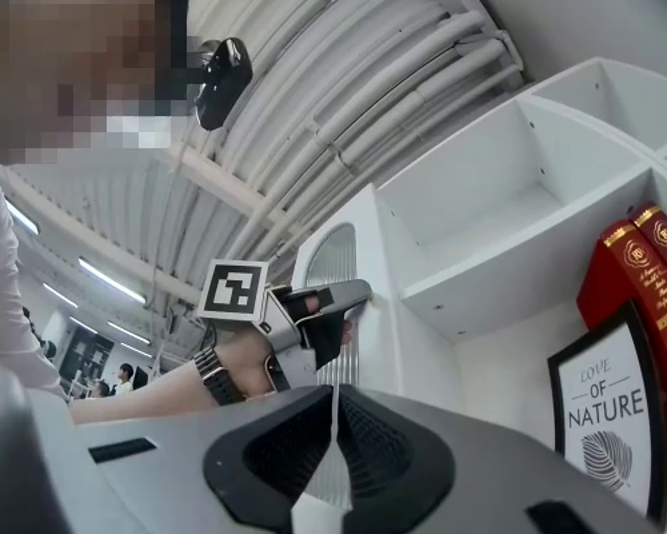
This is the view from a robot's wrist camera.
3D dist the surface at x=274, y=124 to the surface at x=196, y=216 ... 1166mm.
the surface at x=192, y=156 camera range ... 1231mm.
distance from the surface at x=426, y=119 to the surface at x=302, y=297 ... 1062mm.
